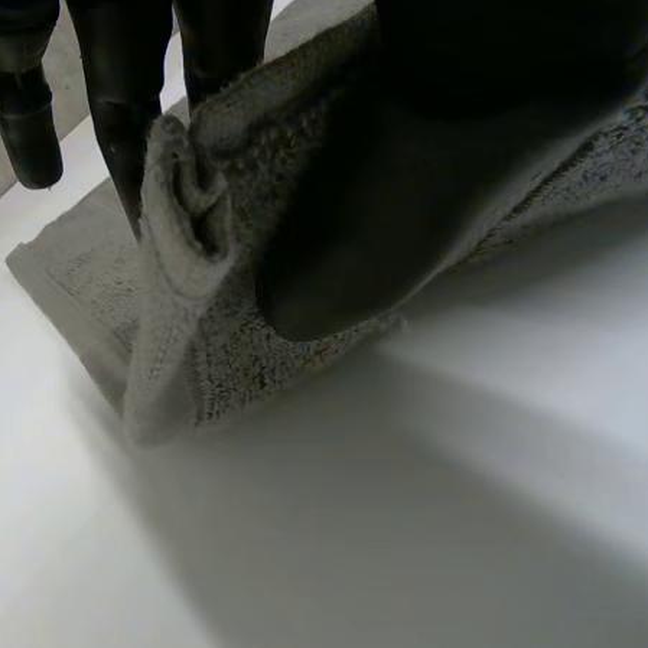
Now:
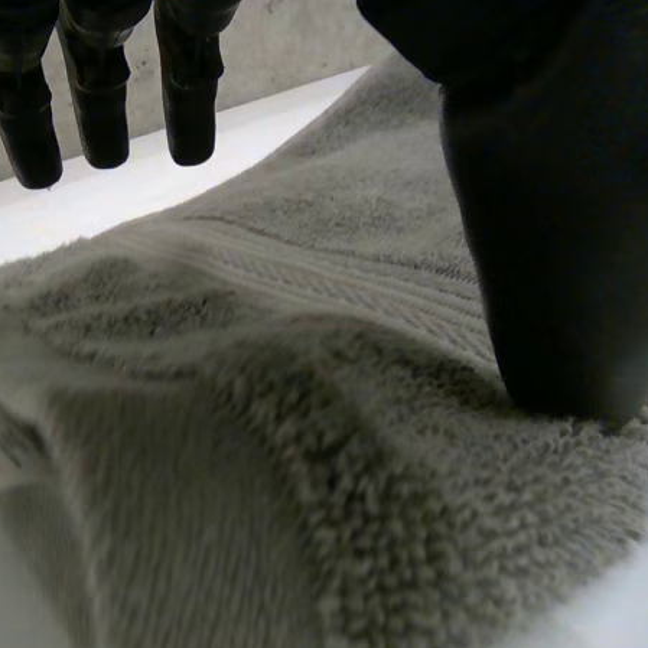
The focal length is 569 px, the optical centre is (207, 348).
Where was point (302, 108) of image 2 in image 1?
out of view
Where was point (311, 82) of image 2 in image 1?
out of view
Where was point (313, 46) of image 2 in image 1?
out of view
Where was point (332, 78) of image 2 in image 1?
out of view
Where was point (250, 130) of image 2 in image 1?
out of view
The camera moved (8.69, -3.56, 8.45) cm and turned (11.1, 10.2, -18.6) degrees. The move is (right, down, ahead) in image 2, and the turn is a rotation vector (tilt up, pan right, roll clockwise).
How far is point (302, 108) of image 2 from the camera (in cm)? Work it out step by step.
Same point in image 1: out of view, so can't triangulate
Depth ≈ 68.7 cm
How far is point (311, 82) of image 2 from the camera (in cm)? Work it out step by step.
Same point in image 1: out of view, so can't triangulate
Depth ≈ 80.1 cm
